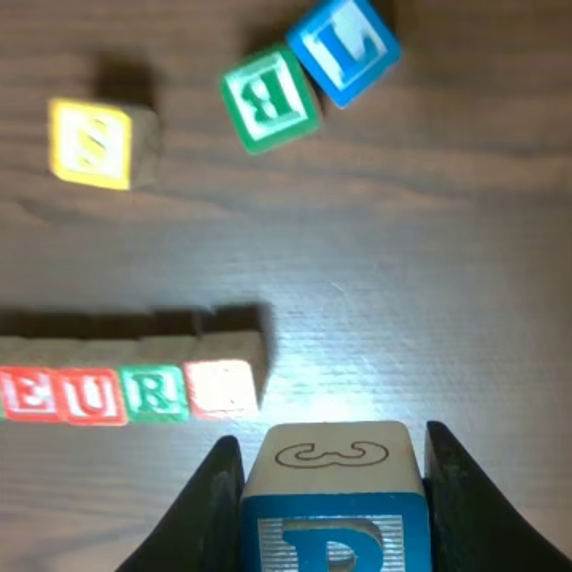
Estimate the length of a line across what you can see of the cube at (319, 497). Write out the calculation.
Physical size ≈ 2.8 cm
Endpoints: (242, 497), (425, 497)
Size in the image = 425 - 242 = 183 px
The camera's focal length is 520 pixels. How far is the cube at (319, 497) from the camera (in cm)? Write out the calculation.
Distance = focal length * physical size / size in the image = 520 * 2.8 / 183 = 8.0 cm
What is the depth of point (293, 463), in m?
0.089
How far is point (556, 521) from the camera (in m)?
0.281
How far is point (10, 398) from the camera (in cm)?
24.3
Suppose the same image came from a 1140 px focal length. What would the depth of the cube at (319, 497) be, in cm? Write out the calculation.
Distance = focal length * physical size / size in the image = 1140 * 2.8 / 183 = 17.4 cm
